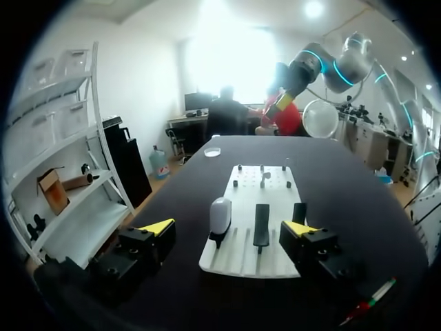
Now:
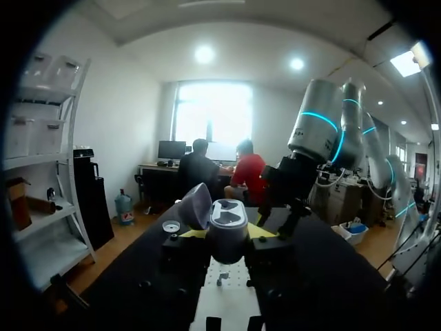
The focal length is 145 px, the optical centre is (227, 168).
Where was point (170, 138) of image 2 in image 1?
[195, 91]
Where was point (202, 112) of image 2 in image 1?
[223, 61]
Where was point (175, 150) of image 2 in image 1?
[202, 101]
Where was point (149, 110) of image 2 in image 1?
[168, 69]
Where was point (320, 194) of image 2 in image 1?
[349, 140]
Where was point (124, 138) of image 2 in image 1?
[148, 99]
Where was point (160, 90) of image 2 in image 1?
[176, 49]
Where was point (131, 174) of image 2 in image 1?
[161, 130]
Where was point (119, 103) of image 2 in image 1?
[136, 70]
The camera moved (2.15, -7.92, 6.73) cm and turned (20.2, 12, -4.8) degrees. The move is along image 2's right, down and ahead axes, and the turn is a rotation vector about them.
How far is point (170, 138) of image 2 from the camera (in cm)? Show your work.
Same point in image 1: (195, 91)
Lens distortion: too large to triangulate
Depth: about 278.8 cm
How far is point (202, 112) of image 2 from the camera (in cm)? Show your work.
Same point in image 1: (223, 61)
Lens distortion: too large to triangulate
Depth: about 273.7 cm
